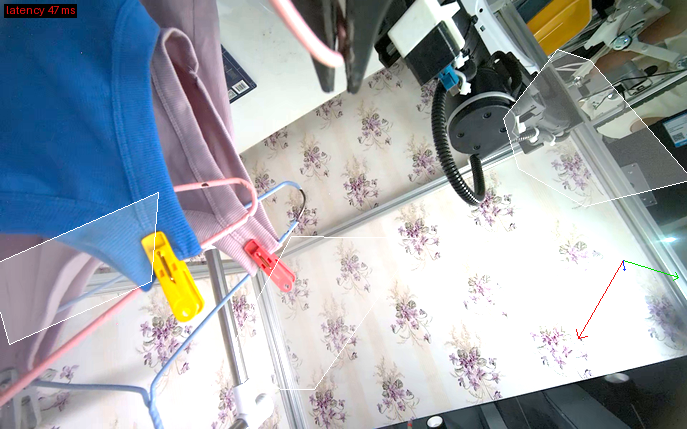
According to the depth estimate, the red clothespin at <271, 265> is 219 millimeters from the camera.
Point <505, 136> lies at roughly 243 millimeters from the camera.
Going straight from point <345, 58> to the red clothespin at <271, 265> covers 180 millimeters.
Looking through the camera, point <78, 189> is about 149 millimeters away.
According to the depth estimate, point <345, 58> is 76 millimeters from the camera.
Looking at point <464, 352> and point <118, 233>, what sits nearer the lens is point <118, 233>.
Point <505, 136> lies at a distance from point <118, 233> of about 329 millimeters.
